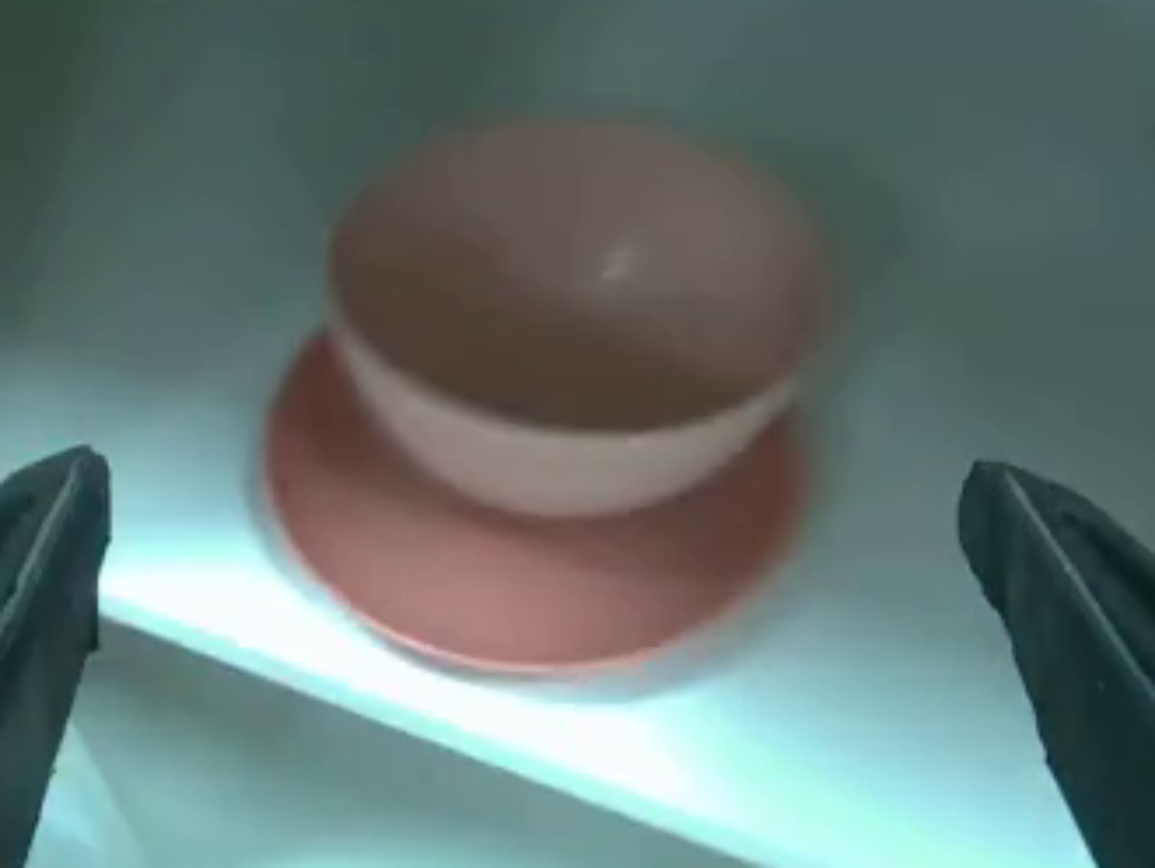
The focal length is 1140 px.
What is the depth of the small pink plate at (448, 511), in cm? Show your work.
True size ~ 16.3 cm
Endpoints: (267, 480), (767, 566)
Apparent size = sqrt((767 - 267)**2 + (566 - 480)**2) = 507 px
Depth = focal length * true size / apparent size = 1140 * 16.3 / 507 = 36.7 cm
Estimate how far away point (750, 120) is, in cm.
52.3
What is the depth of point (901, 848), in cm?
31.1
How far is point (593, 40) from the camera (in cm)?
56.4
